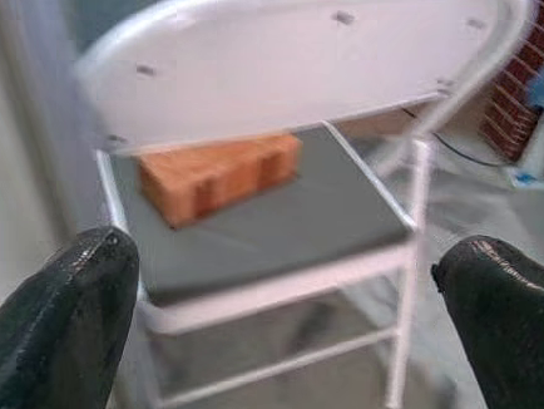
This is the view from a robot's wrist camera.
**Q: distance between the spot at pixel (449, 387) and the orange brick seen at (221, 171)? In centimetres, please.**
Looks like 63.2cm.

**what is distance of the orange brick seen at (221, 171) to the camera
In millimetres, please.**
About 615mm.

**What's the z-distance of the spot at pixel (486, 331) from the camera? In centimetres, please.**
8.6cm.

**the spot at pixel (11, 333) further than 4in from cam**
no

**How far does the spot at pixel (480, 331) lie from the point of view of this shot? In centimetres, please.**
Around 8.8cm.

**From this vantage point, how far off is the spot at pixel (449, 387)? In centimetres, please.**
93.7cm, roughly.

